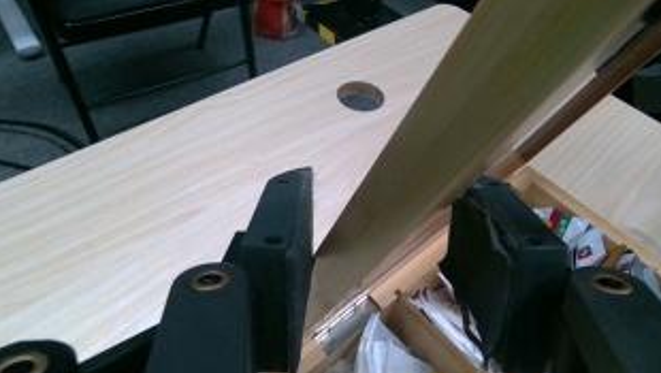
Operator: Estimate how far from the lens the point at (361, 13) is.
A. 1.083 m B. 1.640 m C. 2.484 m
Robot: B. 1.640 m
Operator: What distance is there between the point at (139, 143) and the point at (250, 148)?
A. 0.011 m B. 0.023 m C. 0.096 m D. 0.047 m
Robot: C. 0.096 m
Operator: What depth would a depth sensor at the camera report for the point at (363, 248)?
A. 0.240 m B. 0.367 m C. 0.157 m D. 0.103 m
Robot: D. 0.103 m
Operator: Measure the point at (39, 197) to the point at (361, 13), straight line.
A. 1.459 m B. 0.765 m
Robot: A. 1.459 m
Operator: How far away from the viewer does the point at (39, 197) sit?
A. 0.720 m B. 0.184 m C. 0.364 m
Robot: C. 0.364 m
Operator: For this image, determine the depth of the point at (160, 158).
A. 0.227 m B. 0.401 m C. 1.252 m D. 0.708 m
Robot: B. 0.401 m
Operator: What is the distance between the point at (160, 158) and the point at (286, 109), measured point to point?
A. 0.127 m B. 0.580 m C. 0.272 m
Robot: A. 0.127 m
